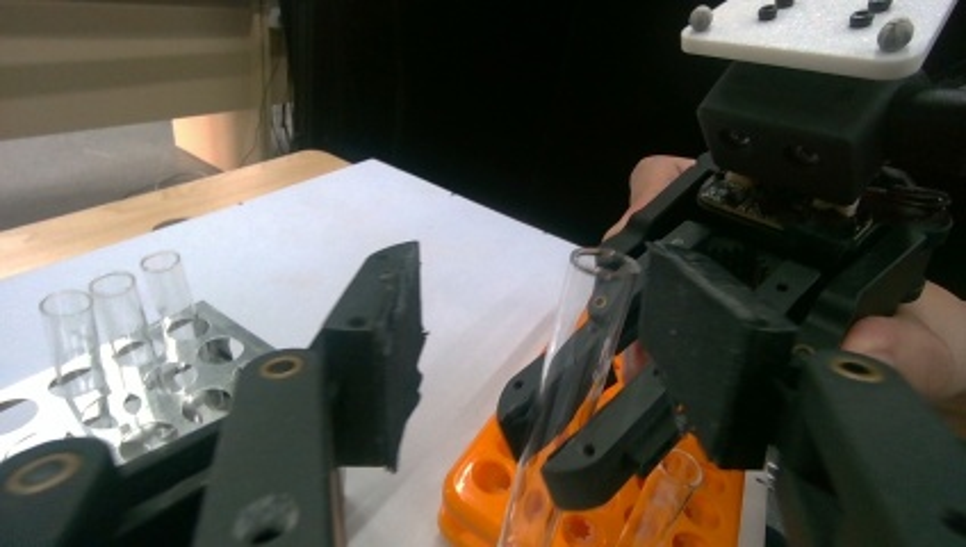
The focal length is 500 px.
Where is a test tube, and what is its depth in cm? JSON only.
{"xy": [602, 270], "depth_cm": 10.7}
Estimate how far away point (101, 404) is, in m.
0.19
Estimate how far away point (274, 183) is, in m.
0.57
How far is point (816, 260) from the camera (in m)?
0.14
